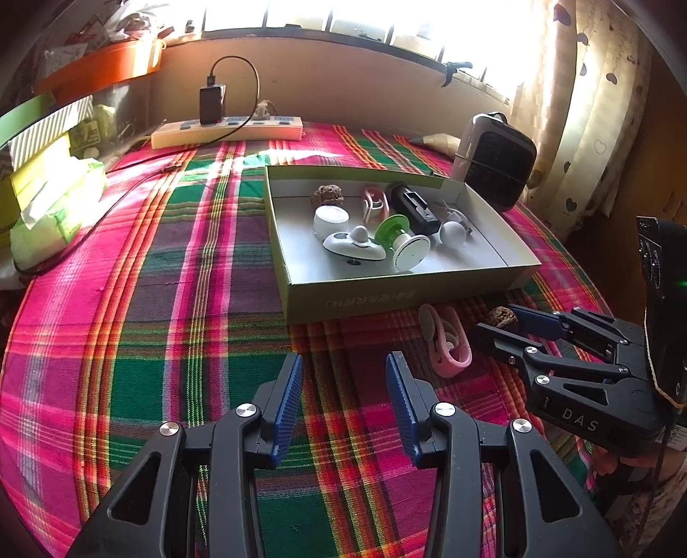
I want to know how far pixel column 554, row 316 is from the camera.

Close to 15 cm.

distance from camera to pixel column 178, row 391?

Around 11 cm.

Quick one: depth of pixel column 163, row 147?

I'd say 30 cm.

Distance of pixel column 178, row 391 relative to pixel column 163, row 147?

roughly 40 cm

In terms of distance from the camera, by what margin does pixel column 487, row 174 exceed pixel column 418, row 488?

The gap is 20 cm.

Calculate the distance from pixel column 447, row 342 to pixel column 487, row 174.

Around 28 cm.

